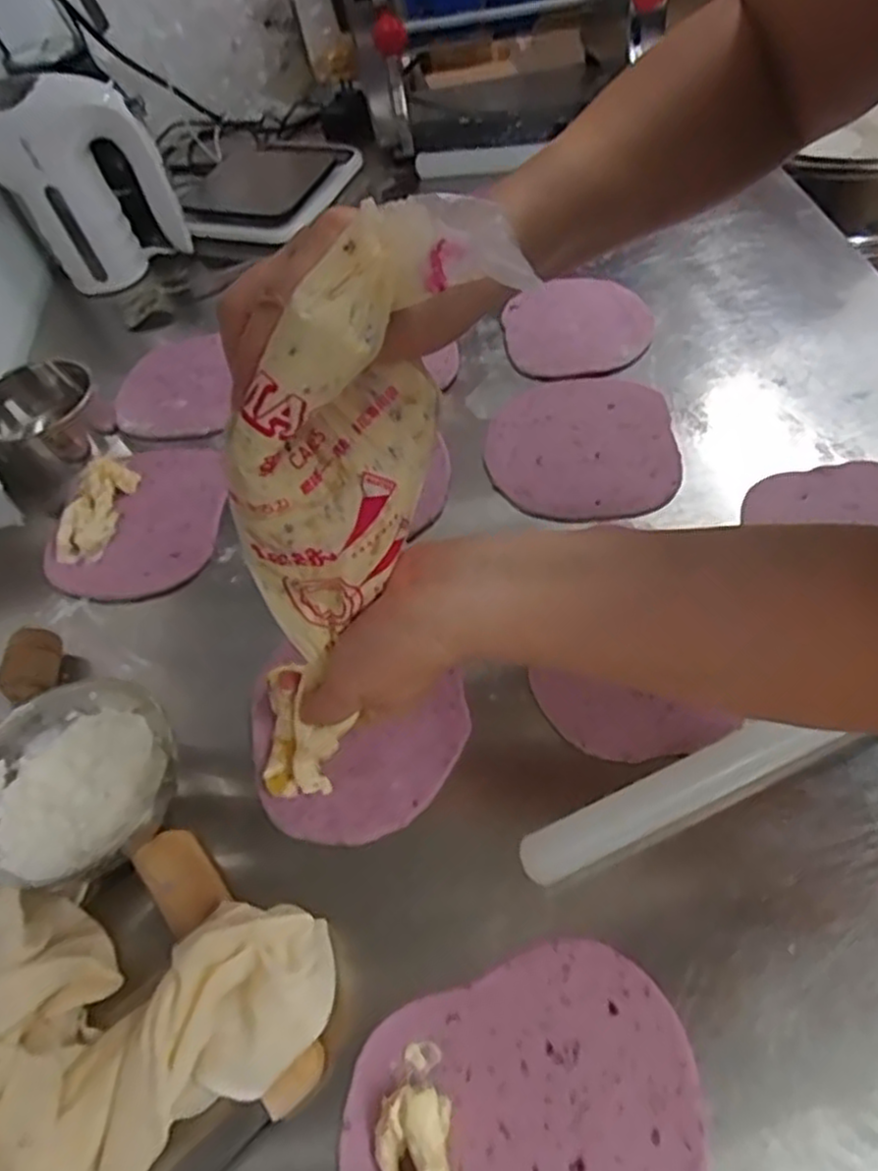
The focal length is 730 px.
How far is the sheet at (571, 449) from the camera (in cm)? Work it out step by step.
Edges: (483, 452), (680, 453)
True size ≈ 15.3 cm
Size in the image = √((680 − 483)² + (453 − 452)²) = 197 px
Depth = focal length × true size ÷ size in the image = 730 × 15.3 ÷ 197 = 56.7 cm
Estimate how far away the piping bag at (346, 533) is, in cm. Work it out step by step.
Edges: (500, 210), (265, 788)
True size ≈ 28.7 cm
Size in the image = √((500 − 265)² + (788 − 210)²) = 624 px
Depth = focal length × true size ÷ size in the image = 730 × 28.7 ÷ 624 = 33.6 cm
